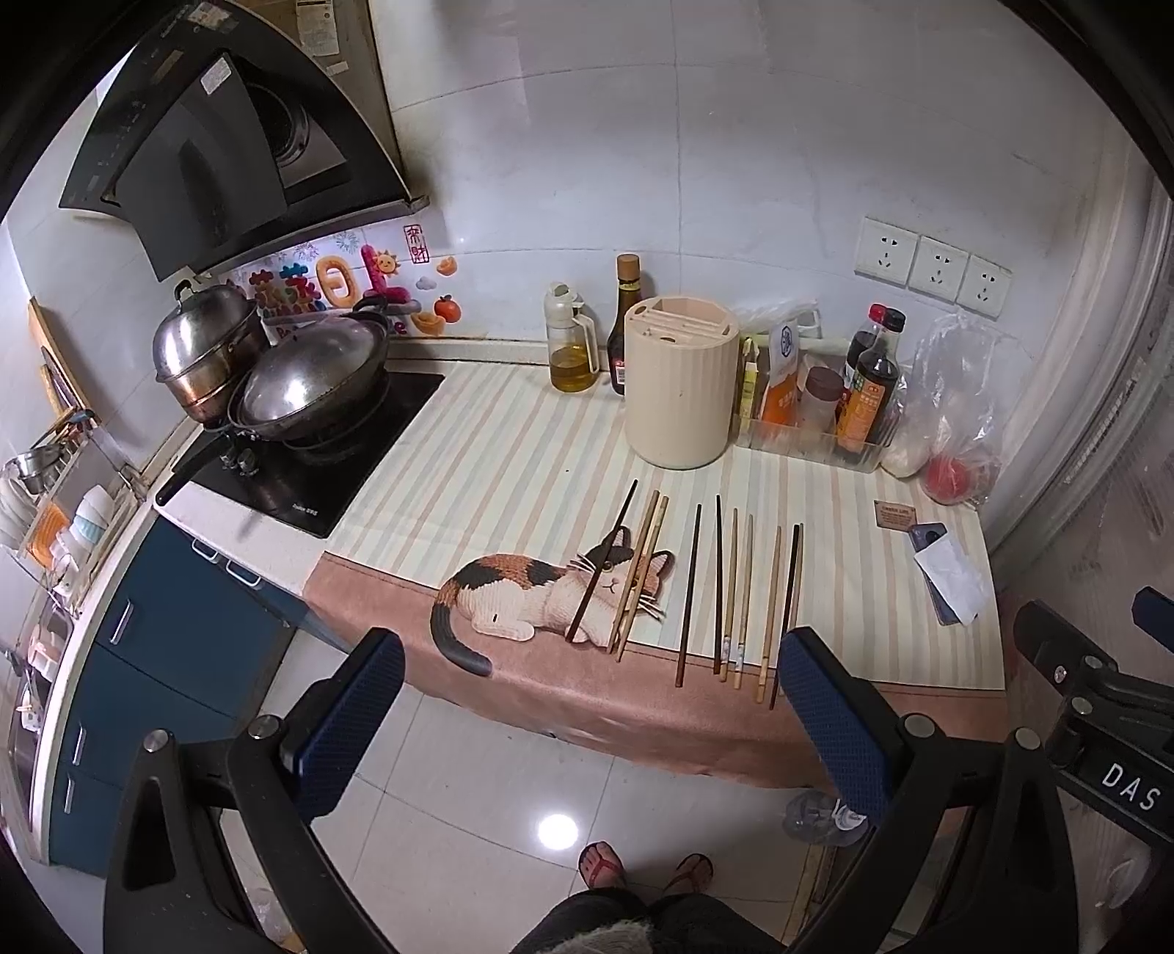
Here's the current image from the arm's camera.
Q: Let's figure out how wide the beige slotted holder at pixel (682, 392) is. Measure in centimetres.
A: Around 14.6 cm
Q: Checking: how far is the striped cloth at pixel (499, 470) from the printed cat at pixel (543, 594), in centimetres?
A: Around 22.7 cm
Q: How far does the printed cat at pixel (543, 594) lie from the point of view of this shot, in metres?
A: Around 0.543 m
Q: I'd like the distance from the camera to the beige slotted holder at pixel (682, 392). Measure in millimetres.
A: Around 543 mm
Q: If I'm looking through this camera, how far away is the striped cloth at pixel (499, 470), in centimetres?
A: Around 67.9 cm
